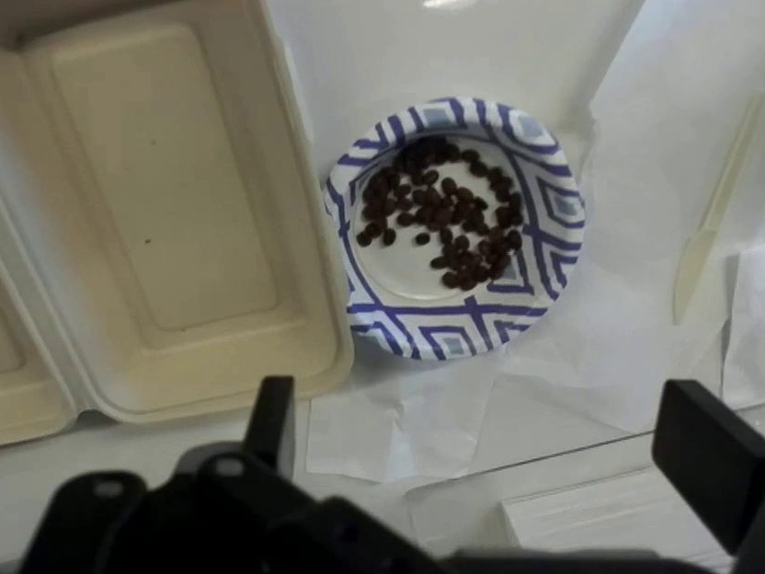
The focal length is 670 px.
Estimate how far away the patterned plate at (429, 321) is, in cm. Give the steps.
Physical span: about 14.7 cm
Edge pixels: (433, 101), (485, 351)
Span in pixels = sqrt((485 - 433)^2 + (351 - 101)^2) = 255 px
Distance from the camera = focal length * physical span / span in pixels = 670 * 14.7 / 255 = 38.6 cm
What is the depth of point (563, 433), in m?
0.481
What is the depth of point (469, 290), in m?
0.419
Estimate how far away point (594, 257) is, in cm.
41.9
